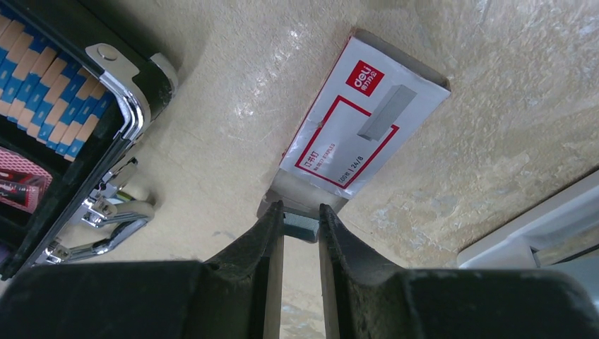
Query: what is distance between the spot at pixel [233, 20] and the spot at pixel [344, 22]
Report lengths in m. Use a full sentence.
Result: The distance from the spot at pixel [233, 20] to the spot at pixel [344, 22] is 0.041 m.
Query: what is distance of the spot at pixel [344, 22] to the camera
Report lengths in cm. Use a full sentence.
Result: The estimated depth of the spot at pixel [344, 22] from the camera is 10.6 cm.
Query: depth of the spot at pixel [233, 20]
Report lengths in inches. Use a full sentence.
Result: The camera is separated from the spot at pixel [233, 20] by 4.5 in.
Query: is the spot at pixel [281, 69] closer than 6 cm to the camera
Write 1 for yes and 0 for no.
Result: 0
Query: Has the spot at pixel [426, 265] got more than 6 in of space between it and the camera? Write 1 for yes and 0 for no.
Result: 1
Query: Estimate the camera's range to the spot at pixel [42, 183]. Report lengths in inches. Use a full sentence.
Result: Seen from the camera, the spot at pixel [42, 183] lies at a depth of 7.0 in.
